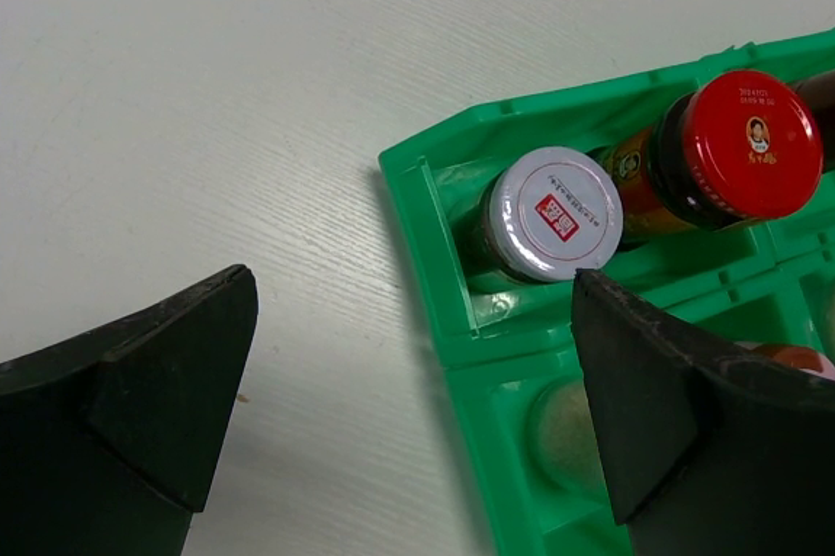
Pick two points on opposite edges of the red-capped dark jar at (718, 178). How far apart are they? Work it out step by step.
Actual size ≈ 5.8 cm
Edge pixels: (687, 96), (736, 223)
Size in pixels = √((736 - 687)² + (223 - 96)²) = 136 px
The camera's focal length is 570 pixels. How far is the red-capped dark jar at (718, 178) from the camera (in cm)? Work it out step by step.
Distance = focal length · actual size / size in pixels = 570 · 5.8 / 136 = 24.3 cm
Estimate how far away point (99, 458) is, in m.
0.08
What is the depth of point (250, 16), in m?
0.34
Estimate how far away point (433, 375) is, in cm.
32.5
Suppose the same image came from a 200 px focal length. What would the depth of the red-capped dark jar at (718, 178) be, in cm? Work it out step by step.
Distance = focal length · actual size / size in pixels = 200 · 5.8 / 136 = 8.5 cm
